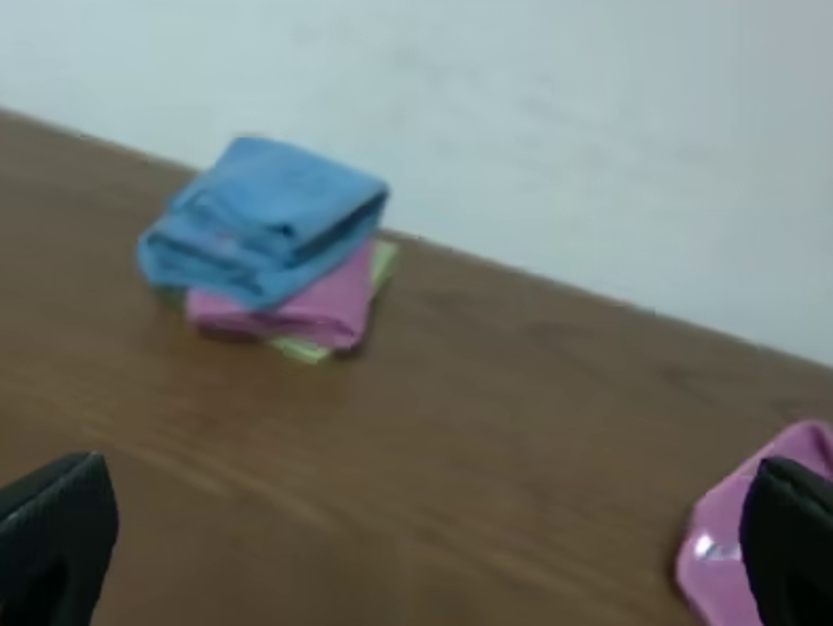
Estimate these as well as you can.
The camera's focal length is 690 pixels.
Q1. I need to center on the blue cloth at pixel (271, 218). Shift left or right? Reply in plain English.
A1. Hmm, left.

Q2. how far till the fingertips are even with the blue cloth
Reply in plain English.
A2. I'd say 32.3 cm.

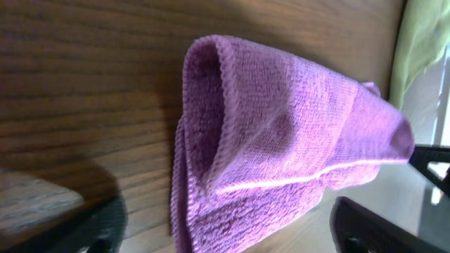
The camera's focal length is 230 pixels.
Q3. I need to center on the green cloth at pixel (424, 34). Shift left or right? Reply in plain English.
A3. Hmm, right.

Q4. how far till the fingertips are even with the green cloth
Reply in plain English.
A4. I'd say 28.5 cm.

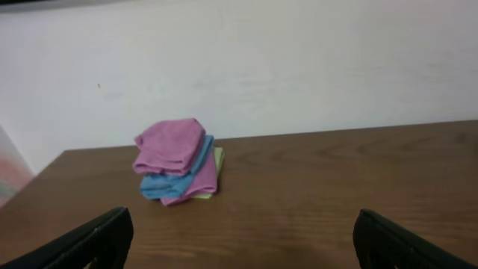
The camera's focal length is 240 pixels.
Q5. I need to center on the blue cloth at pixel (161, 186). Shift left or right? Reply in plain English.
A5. Hmm, left.

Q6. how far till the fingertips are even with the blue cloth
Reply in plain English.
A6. I'd say 29.4 cm.

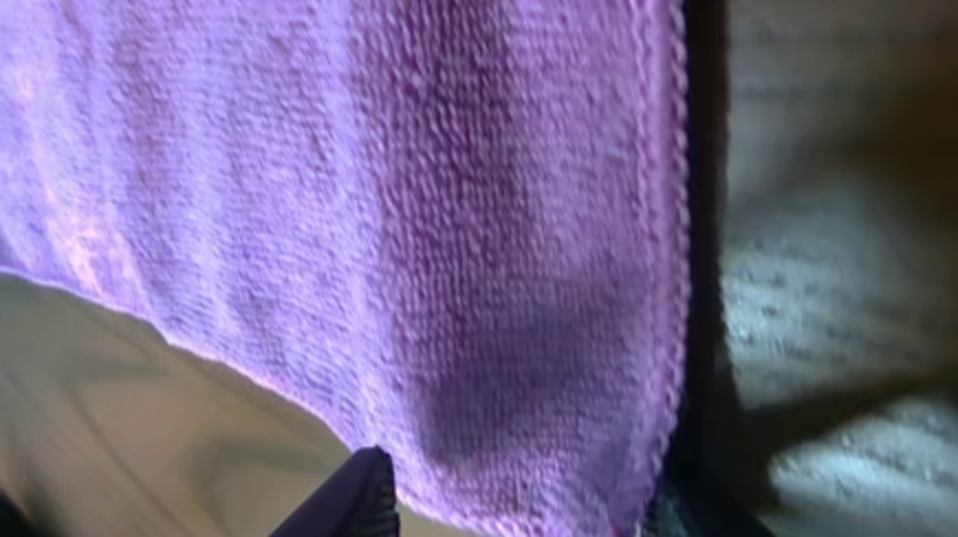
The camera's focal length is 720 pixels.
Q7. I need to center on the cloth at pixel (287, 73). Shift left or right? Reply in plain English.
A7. Hmm, left.

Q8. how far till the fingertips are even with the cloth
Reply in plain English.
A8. I'd say 4.2 cm.

